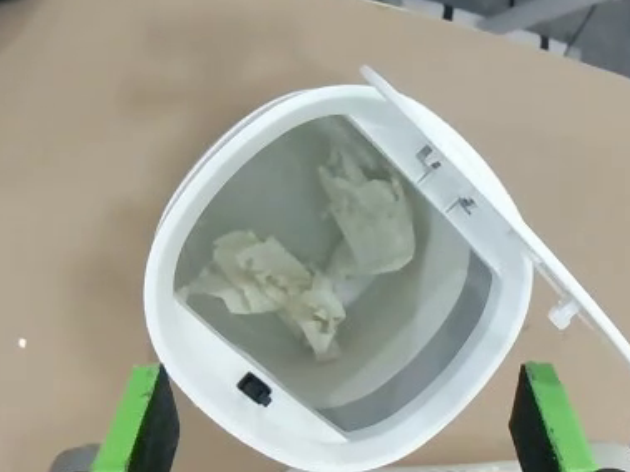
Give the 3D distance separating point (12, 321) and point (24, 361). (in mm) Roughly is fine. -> 24 mm
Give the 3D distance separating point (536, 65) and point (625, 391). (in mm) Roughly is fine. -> 254 mm
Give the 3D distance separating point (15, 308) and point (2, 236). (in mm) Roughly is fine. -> 41 mm
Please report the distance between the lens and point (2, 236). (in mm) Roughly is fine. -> 307 mm
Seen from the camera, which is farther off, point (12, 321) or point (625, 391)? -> Point (625, 391)
